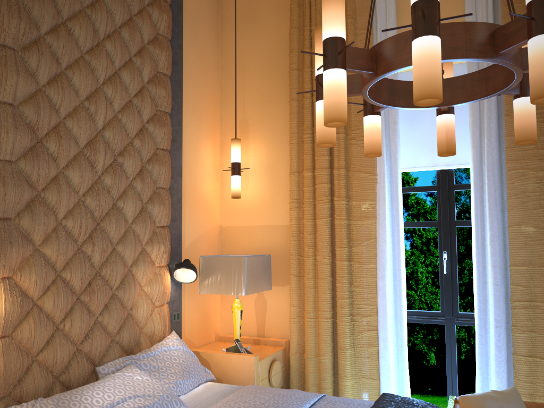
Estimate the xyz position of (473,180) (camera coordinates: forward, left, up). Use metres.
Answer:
(3.52, -1.50, 0.25)

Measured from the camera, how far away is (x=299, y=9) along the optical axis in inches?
161

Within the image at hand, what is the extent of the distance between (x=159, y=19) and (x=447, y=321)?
3.29 m

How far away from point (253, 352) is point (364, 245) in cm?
125

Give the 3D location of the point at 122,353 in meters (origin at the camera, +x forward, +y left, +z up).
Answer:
(3.07, 0.97, -0.91)

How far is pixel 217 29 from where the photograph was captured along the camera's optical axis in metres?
4.56

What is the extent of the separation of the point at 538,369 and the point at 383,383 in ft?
3.52

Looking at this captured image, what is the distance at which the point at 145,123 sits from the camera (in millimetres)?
3409

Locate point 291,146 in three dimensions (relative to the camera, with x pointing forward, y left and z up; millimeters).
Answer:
(4003, -169, 570)

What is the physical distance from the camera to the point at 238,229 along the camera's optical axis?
4.39 metres

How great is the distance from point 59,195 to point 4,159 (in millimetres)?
362

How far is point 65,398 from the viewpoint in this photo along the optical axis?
7.97 feet

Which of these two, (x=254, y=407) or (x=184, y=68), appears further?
(x=184, y=68)

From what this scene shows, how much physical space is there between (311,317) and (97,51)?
249 centimetres

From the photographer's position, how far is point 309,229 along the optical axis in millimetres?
3878

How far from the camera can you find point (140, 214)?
10.8 ft

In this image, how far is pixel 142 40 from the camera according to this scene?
133 inches

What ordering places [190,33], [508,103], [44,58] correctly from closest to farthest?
1. [44,58]
2. [508,103]
3. [190,33]

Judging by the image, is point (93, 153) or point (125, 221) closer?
point (93, 153)

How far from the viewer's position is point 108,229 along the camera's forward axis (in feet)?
9.85

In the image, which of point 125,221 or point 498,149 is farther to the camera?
point 498,149

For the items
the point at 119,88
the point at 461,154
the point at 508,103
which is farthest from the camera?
the point at 461,154

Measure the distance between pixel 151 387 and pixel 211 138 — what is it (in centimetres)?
239
